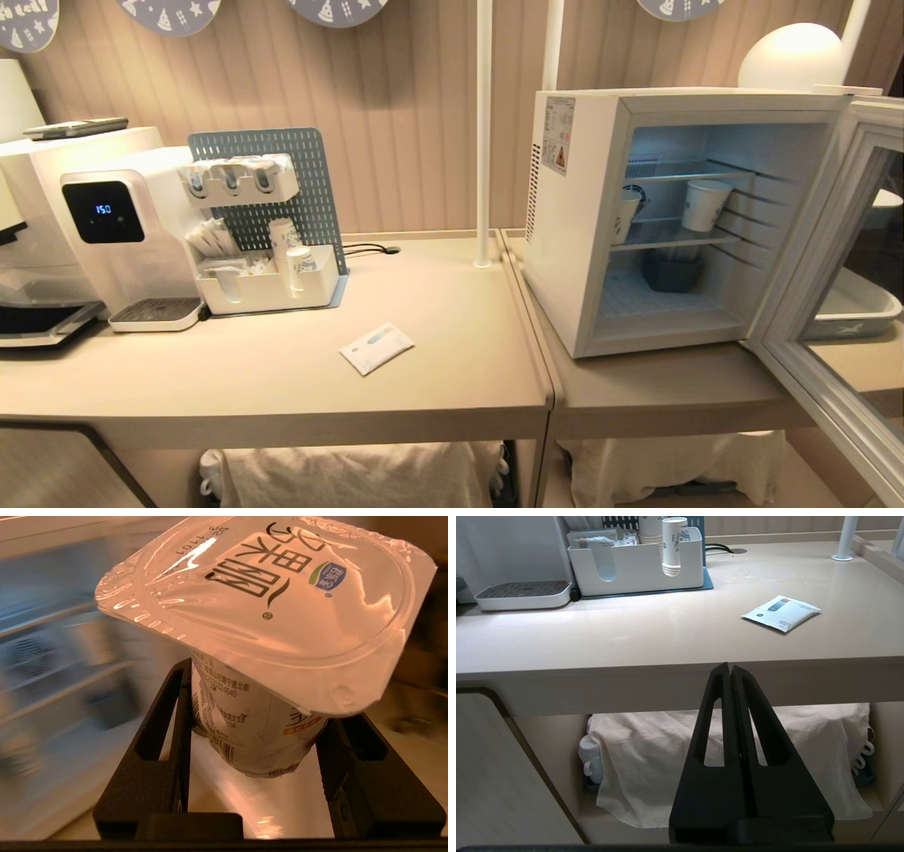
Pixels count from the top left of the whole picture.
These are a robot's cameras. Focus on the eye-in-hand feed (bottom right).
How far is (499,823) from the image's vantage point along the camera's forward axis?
78.3 centimetres

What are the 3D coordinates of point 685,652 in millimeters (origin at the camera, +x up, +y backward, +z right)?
(50, -487, 10)

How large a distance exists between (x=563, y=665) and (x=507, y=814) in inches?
19.40

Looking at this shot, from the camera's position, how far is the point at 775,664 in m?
0.454

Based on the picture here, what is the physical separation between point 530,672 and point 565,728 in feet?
0.972

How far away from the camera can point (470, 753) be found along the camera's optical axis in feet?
1.995

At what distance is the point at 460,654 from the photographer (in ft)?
1.770

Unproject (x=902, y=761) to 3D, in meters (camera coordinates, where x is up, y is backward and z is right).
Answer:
(-0.179, -0.664, 0.518)

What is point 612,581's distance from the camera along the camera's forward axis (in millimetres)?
678

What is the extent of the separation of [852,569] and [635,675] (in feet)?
2.093

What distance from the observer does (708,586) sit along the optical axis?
703 mm

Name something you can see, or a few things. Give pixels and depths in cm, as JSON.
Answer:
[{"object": "table", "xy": [638, 632], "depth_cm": 55.1}]

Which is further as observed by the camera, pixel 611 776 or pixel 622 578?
pixel 611 776

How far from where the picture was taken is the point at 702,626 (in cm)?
55.3

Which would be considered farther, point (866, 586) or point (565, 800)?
point (565, 800)

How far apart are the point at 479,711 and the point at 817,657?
560 mm

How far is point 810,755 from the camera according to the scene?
730mm

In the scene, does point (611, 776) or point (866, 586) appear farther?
point (611, 776)
